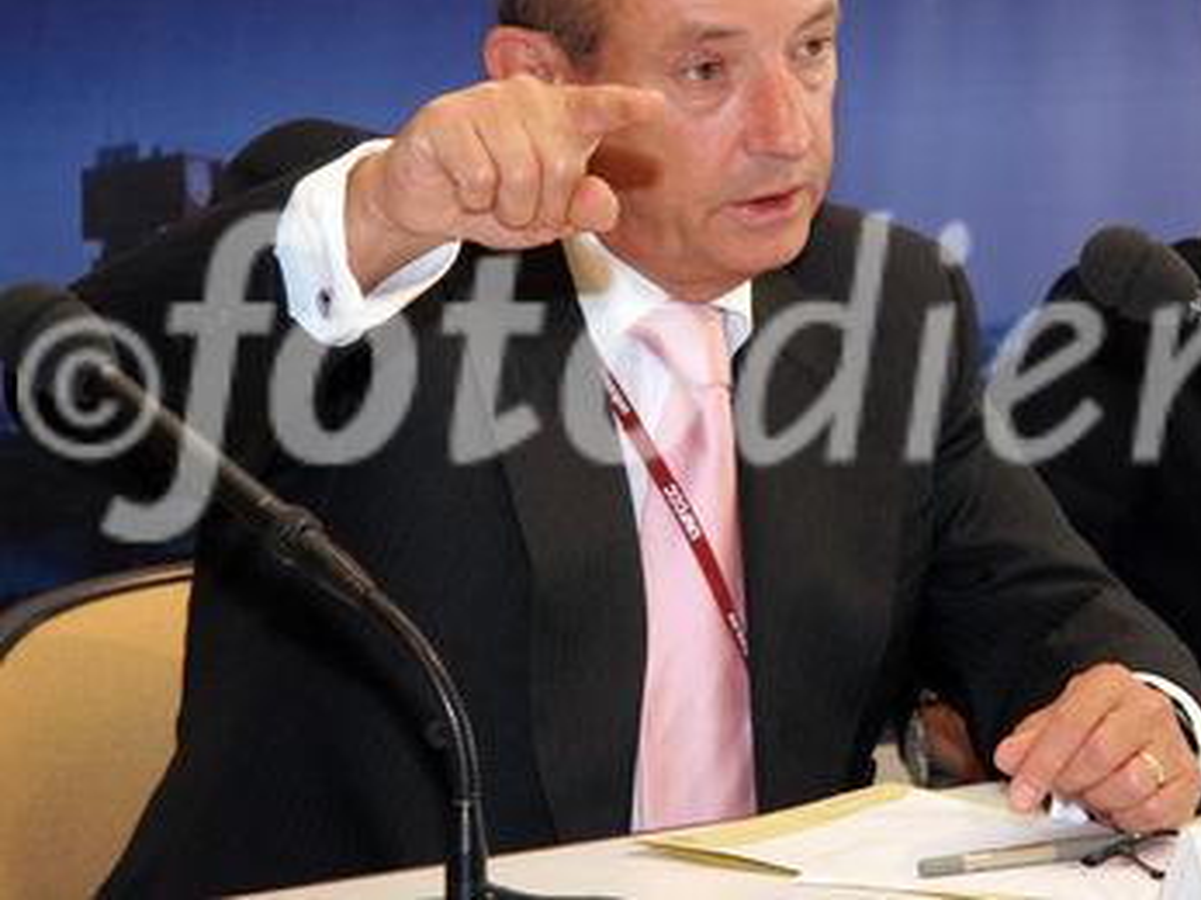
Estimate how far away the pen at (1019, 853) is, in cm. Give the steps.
Edges: (917, 874), (1123, 839)
Actual size across the view ~ 8.6 cm
Apparent size = sqrt((1123 - 917)**2 + (874 - 839)**2) = 209 px
Focal length ~ 10900 px
Distance = focal length * actual size / apparent size = 10900 * 8.6 / 209 = 448.5 cm
